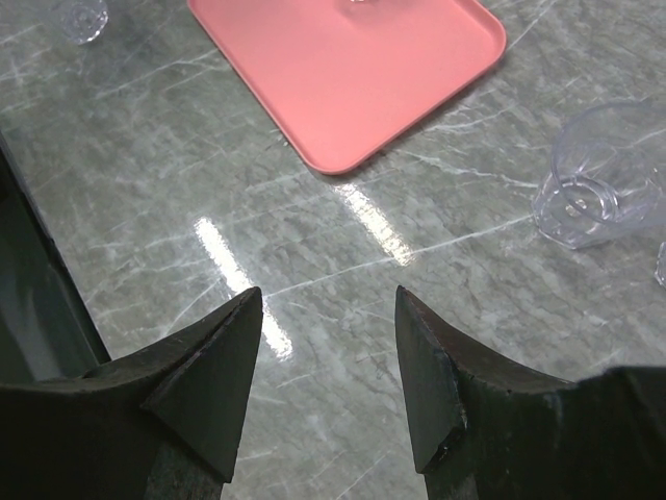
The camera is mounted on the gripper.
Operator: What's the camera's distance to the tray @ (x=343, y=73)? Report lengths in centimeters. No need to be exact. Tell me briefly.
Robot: Somewhere near 40 cm.
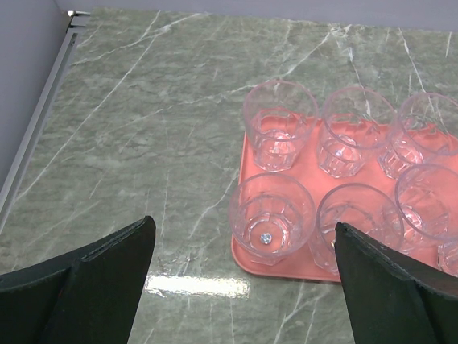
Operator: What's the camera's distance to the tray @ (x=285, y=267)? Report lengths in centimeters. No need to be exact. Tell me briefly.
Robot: Somewhere near 37 cm.
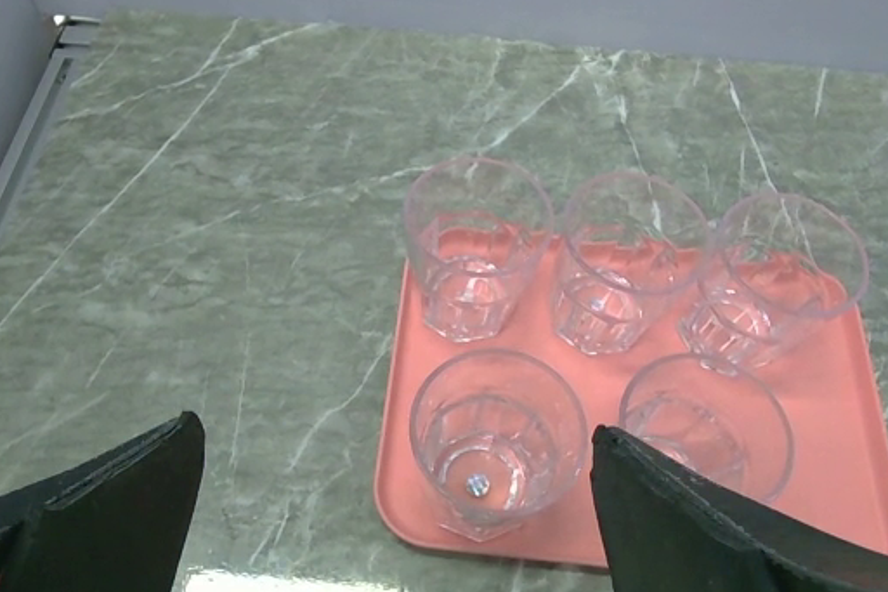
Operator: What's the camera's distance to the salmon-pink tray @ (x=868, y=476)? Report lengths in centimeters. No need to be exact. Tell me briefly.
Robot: Somewhere near 41 cm.
